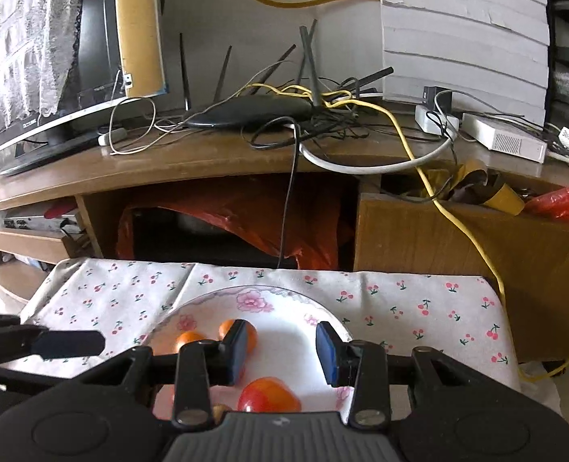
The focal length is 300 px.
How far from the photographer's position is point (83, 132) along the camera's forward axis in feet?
2.271

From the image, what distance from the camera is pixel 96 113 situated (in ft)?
2.271

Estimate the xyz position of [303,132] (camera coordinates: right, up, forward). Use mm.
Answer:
(21, 112, 328)

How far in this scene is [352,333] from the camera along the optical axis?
254 mm

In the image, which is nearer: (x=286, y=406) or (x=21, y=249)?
(x=286, y=406)

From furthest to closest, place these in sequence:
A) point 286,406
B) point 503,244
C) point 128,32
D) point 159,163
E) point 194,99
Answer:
point 194,99
point 128,32
point 159,163
point 503,244
point 286,406

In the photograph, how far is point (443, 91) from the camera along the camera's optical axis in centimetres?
36.5

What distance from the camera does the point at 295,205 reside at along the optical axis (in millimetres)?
465

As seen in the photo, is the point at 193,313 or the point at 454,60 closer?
the point at 193,313

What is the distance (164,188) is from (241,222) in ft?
0.519

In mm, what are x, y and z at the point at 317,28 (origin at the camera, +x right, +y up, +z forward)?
(71, 438, 539)

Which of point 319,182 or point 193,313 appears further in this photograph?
point 319,182

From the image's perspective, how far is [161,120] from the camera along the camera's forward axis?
51.6cm

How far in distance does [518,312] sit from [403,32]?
0.532 meters

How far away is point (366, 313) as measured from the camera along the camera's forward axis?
270 mm

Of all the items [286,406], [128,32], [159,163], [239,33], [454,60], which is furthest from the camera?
[239,33]

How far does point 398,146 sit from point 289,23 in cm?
42.8

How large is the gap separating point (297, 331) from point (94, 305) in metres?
0.256

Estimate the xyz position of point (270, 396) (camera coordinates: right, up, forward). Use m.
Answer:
(-0.009, -0.104, 0.170)

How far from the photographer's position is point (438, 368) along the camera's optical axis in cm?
7.3

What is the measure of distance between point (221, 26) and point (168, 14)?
0.147m

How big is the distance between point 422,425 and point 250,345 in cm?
20.3

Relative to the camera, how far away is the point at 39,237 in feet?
1.266
